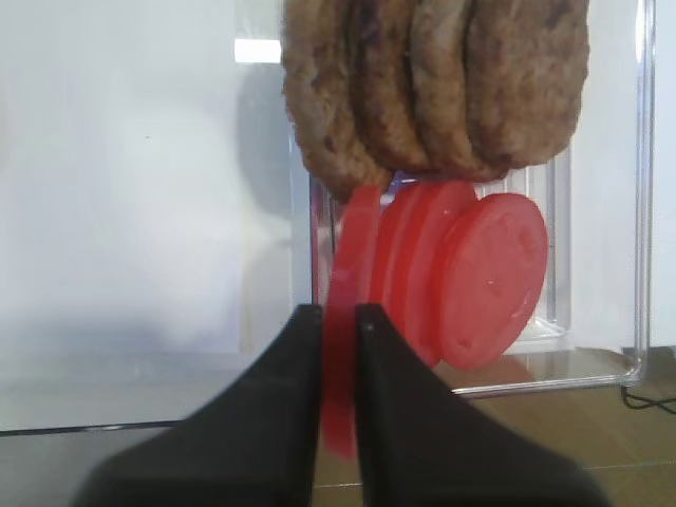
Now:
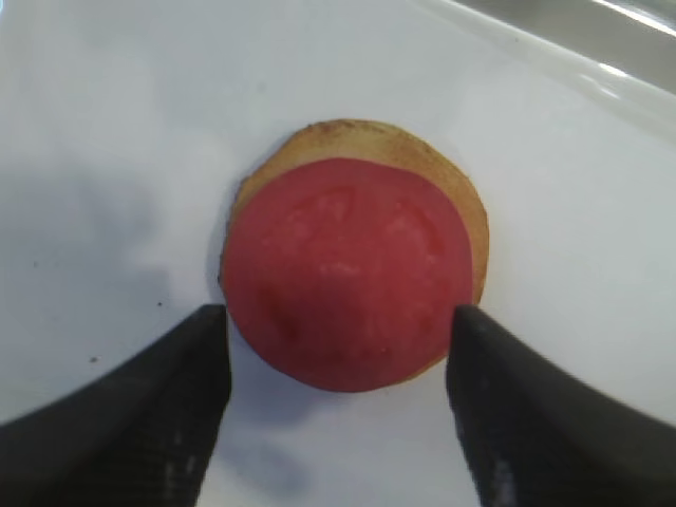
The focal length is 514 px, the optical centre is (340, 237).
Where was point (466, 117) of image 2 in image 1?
out of view
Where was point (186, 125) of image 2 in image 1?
out of view
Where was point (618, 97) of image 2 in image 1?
out of view
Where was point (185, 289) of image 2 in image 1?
out of view
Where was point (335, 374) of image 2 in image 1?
out of view
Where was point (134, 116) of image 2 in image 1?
out of view
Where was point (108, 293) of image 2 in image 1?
out of view
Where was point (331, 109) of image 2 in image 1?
out of view
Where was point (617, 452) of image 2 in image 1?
on the gripper
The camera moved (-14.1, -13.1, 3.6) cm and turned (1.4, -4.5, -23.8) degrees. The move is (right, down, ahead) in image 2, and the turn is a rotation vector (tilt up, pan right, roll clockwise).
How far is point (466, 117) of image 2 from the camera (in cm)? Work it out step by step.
Match in image 1: out of view, so can't triangulate
Depth ≈ 19.2 cm
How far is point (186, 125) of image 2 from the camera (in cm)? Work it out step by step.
Match in image 1: out of view, so can't triangulate
Depth ≈ 19.2 cm
